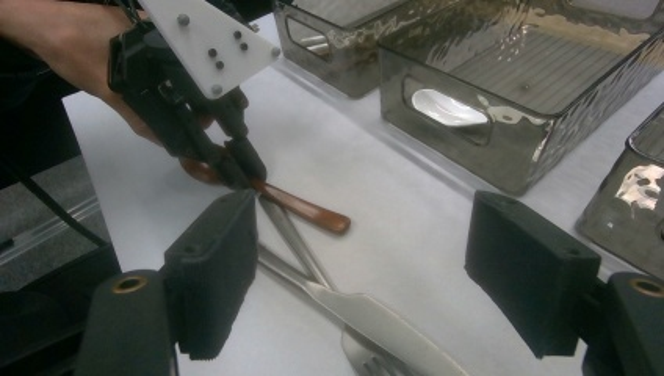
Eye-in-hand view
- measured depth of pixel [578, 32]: 37.6 cm
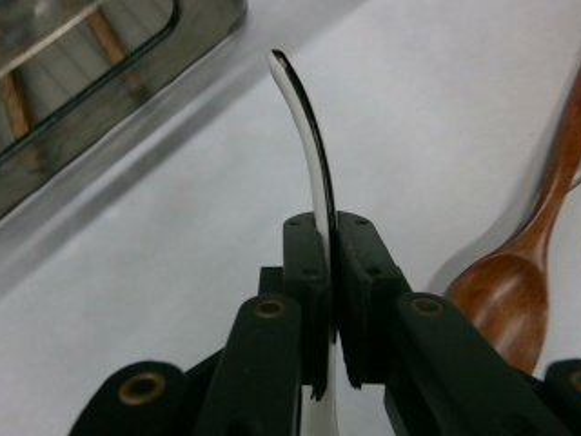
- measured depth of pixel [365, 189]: 16.4 cm
